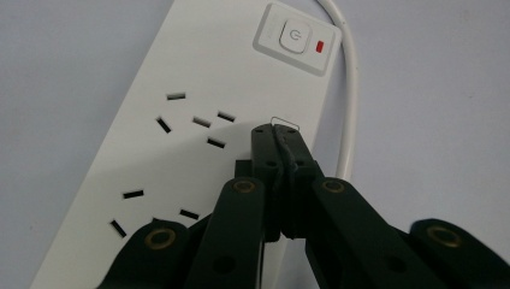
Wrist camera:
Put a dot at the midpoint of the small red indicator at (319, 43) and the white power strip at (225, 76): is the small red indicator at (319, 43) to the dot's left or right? right
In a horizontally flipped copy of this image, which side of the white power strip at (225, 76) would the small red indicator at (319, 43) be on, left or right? left
